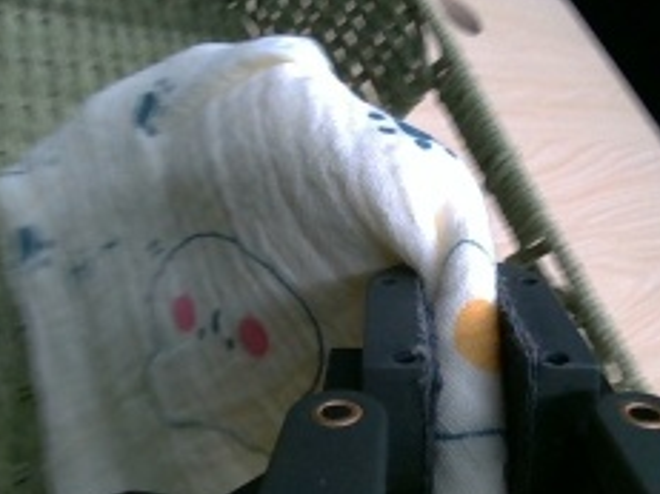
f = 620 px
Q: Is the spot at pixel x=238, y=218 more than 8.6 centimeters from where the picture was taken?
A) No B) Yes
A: B) Yes
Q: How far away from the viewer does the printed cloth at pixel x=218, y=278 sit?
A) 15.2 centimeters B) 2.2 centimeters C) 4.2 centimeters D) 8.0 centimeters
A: A) 15.2 centimeters
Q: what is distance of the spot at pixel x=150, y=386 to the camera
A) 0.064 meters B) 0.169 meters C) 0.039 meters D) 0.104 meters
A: B) 0.169 meters
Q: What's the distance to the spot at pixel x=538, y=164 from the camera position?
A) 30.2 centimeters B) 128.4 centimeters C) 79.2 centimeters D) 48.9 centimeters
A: D) 48.9 centimeters
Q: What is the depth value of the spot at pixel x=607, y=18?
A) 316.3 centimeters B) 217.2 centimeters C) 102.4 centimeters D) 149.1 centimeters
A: D) 149.1 centimeters
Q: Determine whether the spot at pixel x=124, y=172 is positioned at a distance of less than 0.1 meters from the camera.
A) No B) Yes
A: A) No
